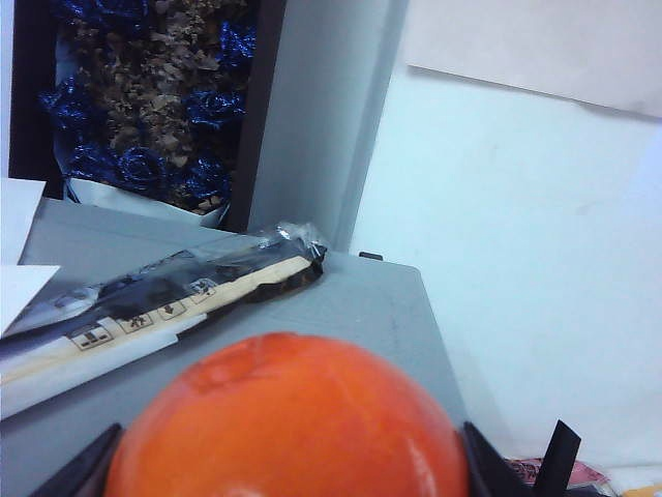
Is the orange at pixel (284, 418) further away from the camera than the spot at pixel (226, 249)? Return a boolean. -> false
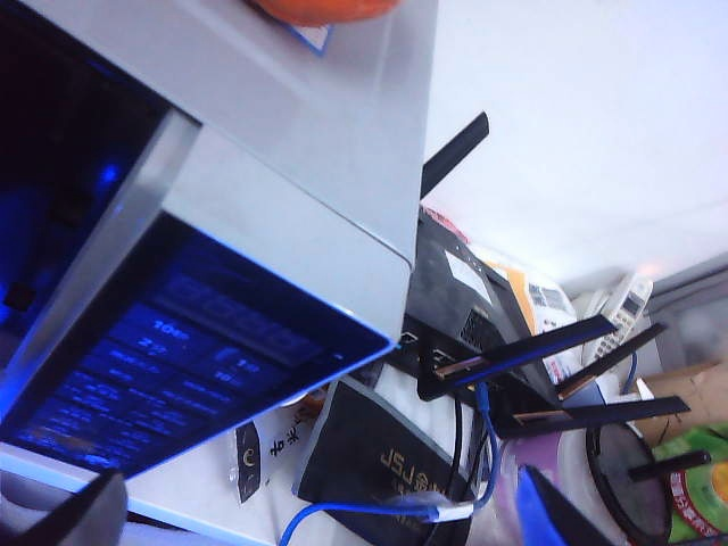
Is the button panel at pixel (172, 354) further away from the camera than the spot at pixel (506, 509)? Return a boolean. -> false
